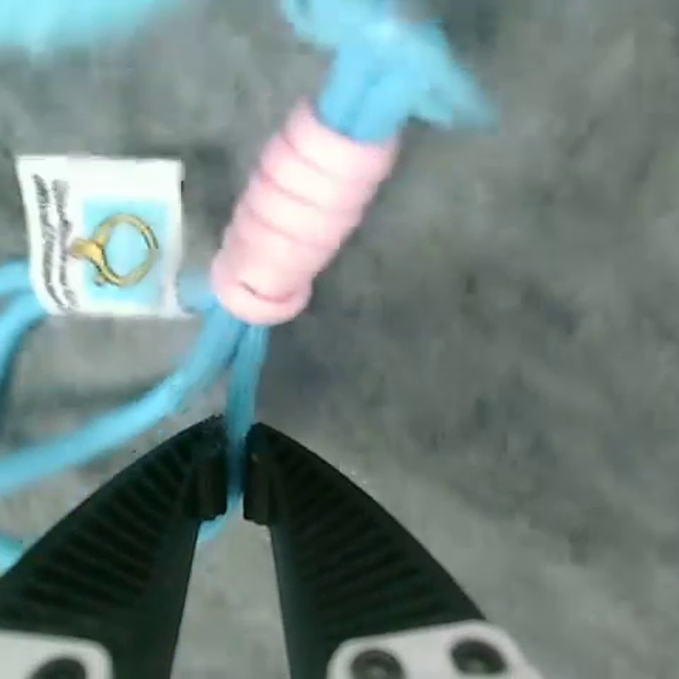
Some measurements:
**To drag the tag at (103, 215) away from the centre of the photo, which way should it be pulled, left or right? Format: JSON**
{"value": "left"}

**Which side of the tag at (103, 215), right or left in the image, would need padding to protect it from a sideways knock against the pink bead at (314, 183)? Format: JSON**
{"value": "right"}

